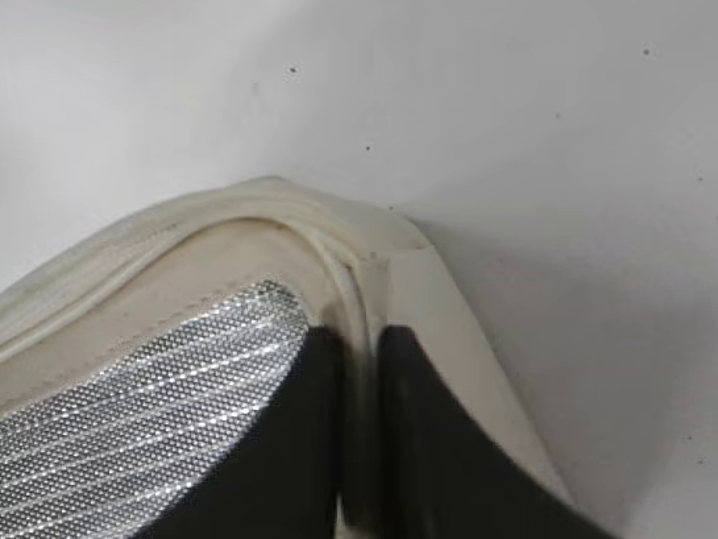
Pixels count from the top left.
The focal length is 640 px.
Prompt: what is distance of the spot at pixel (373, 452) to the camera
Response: Depth: 109mm.

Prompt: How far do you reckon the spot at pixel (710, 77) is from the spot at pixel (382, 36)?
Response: Around 117mm.

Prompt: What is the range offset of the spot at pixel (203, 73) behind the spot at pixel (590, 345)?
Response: by 50mm

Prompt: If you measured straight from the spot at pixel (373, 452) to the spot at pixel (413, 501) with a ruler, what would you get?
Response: It's about 38mm.

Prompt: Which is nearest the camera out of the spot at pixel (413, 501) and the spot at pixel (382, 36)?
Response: The spot at pixel (413, 501) is closer to the camera.

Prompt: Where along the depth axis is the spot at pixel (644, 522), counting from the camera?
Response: The spot at pixel (644, 522) sits about 227mm away.

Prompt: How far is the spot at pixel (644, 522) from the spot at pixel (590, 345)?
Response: It's about 63mm.

